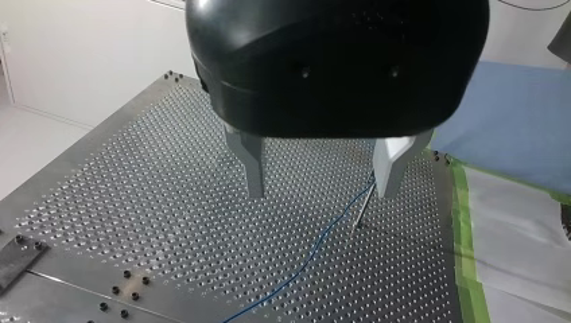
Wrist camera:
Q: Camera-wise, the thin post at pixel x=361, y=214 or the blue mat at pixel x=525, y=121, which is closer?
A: thin post
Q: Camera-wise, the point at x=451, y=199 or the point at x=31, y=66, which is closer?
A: point at x=451, y=199
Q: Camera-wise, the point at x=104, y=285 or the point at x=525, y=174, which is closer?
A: point at x=104, y=285
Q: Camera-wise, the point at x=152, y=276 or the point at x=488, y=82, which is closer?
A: point at x=152, y=276
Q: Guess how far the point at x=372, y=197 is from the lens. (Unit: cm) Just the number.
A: 90.7
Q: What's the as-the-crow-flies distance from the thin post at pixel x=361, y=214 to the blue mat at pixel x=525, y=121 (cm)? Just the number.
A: 82.0
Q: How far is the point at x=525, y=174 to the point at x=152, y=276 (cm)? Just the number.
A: 109.4
